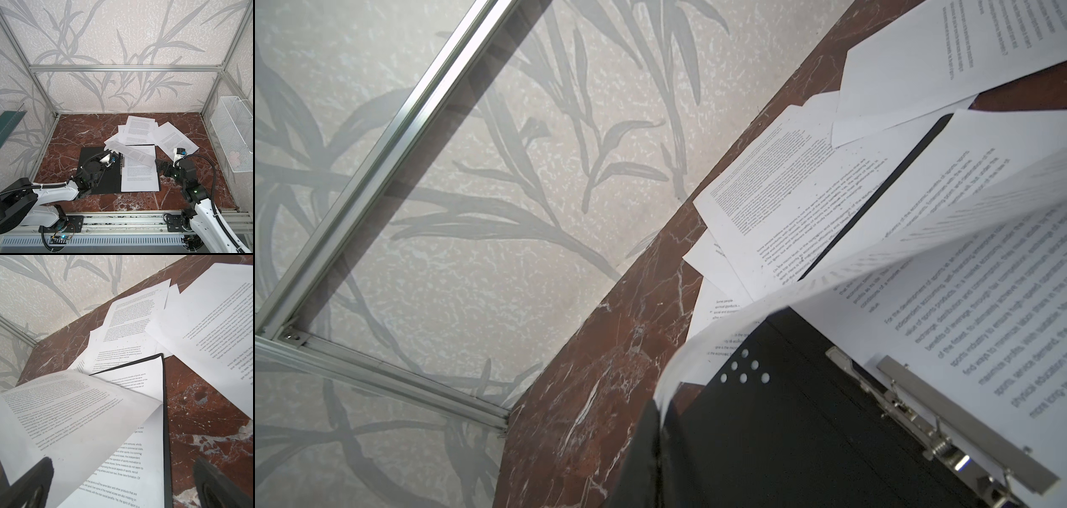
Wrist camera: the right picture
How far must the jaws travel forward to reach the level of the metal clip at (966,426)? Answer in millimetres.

Counting only the direction the gripper points, the metal clip at (966,426) is ahead of the jaw tips by 29 mm.

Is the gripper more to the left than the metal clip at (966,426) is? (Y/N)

Y

